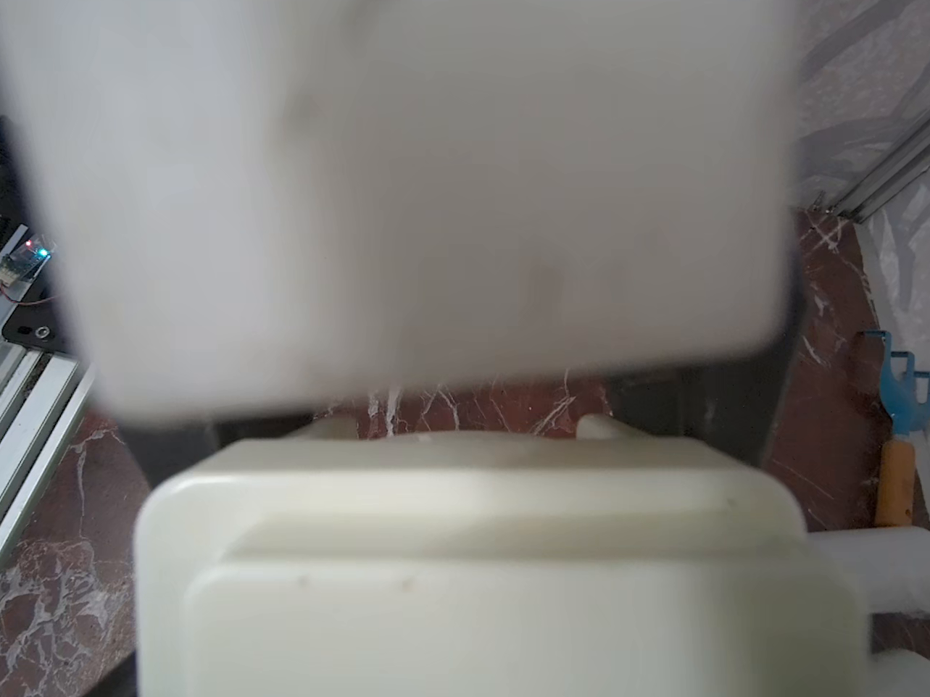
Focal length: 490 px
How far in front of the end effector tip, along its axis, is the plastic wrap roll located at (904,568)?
approximately 18.9 centimetres
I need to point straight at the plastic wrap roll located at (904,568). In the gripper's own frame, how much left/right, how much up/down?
right 32.4 centimetres; down 20.4 centimetres
